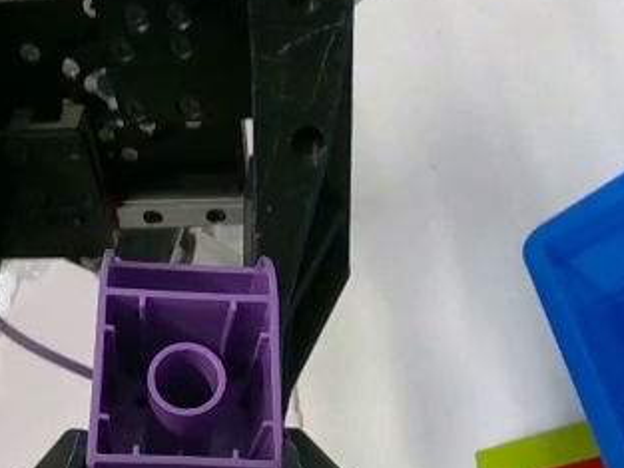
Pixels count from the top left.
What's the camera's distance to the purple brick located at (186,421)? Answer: 126 mm
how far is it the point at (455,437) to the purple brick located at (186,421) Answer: 363 mm
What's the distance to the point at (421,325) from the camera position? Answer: 518 mm
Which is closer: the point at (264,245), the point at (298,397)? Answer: the point at (264,245)
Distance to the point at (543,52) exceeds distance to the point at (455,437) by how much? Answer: 96 mm
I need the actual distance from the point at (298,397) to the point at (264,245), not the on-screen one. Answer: 394 mm
